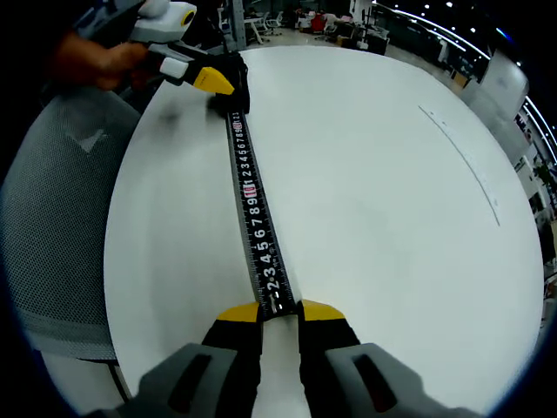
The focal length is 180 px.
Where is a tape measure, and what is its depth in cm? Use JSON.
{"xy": [265, 265], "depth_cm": 12.6}
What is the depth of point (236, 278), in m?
0.136
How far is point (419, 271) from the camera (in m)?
0.132
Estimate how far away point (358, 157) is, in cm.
18.8
